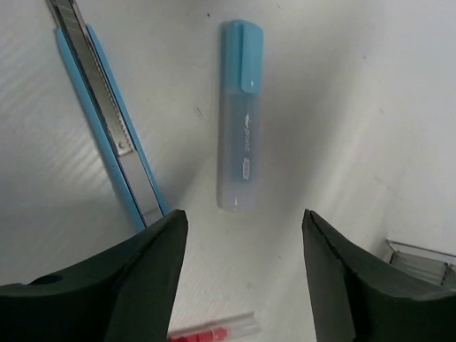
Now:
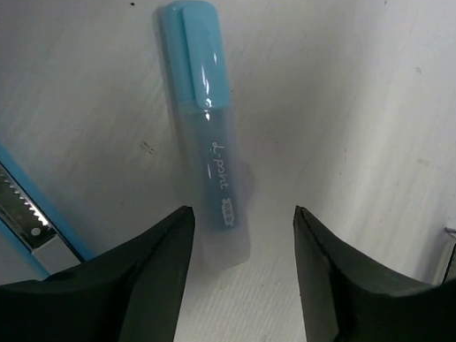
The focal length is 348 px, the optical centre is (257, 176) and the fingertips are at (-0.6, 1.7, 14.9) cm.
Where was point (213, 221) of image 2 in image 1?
[235, 172]
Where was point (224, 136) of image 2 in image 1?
[253, 114]
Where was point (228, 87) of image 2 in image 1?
[262, 82]
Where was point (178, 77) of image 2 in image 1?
[230, 68]
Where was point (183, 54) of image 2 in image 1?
[237, 54]
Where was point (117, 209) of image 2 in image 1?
[171, 148]
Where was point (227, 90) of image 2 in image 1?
[261, 84]
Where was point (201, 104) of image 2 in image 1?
[244, 89]
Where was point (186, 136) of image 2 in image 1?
[226, 110]
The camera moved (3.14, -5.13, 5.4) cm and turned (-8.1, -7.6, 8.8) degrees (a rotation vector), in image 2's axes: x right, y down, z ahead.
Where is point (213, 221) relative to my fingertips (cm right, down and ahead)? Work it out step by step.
Match in image 1: (235, 172)
Lens distortion: small
Corrected for the turn = (235, 172) rotated by (8.1, 7.6, -8.8) degrees = (277, 122)
Disparity in y = 122 − 221 = -99 px
Pixels from centre = 122 − 176 = -54 px
Depth = (focal length × move down − pixels from centre × move ahead) ÷ disparity = (348 × (-5.13) − (-54) × 5.4) ÷ (-99) = (-1785.24 − (-291.6)) ÷ (-99) = -1493.64 ÷ (-99) = 15.1 cm
Right of the camera = (x − centre x) × depth ÷ focal length = (213 − 257) × 15.1 ÷ 348 = -1.9 cm
Down from the camera = (y − centre y) × depth ÷ focal length = (221 − 176) × 15.1 ÷ 348 = 2.0 cm
Offset = (right, down, depth) − fingertips = (-1.9, 2.0, 15.1) − (-0.6, 1.7, 14.9) = (-1.3, 0.3, 0.2) cm
Would the fingertips close on that exact spot? yes
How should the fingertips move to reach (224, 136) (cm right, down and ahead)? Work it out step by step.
Match in image 1: (253, 114)
Lens distortion: small
Corrected for the turn = (253, 114) rotated by (8.1, 7.6, -8.8) degrees = (286, 59)
Disparity in y = 59 − 136 = -77 px
Pixels from centre = 59 − 176 = -117 px
Depth = (focal length × move down − pixels from centre × move ahead) ÷ disparity = (348 × (-5.13) − (-117) × 5.4) ÷ (-77) = (-1785.24 − (-631.8)) ÷ (-77) = -1153.44 ÷ (-77) = 15.0 cm
Right of the camera = (x − centre x) × depth ÷ focal length = (224 − 257) × 15.0 ÷ 348 = -1.4 cm
Down from the camera = (y − centre y) × depth ÷ focal length = (136 − 176) × 15.0 ÷ 348 = -1.7 cm
Offset = (right, down, depth) − fingertips = (-1.4, -1.7, 15.0) − (-0.6, 1.7, 14.9) = (-0.8, -3.4, 0.1) cm
Would the fingertips close on that exact spot? no
